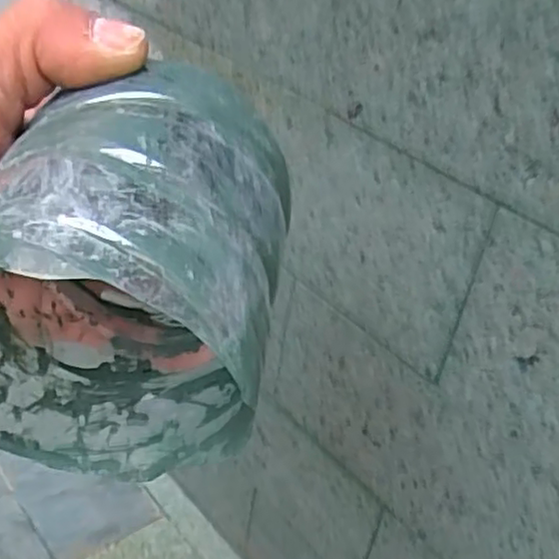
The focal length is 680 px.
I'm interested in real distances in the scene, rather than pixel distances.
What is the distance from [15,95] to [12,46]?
0.013 meters

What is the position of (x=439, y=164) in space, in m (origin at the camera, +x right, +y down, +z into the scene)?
(0.065, -0.047, 0.290)

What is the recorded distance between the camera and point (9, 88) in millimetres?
179

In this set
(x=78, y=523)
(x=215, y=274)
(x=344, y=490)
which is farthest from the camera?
(x=78, y=523)

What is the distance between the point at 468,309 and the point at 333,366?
10.8 centimetres

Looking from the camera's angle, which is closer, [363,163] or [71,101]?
[71,101]

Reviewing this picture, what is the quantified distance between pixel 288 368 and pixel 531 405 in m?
0.166

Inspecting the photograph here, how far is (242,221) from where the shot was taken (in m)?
0.166

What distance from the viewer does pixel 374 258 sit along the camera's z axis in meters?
0.339

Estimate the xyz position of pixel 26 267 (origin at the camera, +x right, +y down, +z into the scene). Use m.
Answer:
(-0.048, -0.002, 0.126)

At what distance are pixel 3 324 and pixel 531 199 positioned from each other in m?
0.194

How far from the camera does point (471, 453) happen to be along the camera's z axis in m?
0.331

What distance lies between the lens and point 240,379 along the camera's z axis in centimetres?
14.6

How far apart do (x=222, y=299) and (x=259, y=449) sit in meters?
0.357

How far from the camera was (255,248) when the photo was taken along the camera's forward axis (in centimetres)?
17.0

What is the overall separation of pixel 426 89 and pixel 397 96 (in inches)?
0.58

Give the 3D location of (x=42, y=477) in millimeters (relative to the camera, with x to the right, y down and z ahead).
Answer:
(-215, 180, 596)

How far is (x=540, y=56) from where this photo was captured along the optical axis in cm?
24.5

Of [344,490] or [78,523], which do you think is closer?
[344,490]

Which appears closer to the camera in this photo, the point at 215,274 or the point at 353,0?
the point at 215,274

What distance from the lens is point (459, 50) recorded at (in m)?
0.269

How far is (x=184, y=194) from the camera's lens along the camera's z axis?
0.506 ft

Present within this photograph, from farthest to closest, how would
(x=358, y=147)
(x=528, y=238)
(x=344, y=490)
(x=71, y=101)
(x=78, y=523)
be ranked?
1. (x=78, y=523)
2. (x=344, y=490)
3. (x=358, y=147)
4. (x=528, y=238)
5. (x=71, y=101)
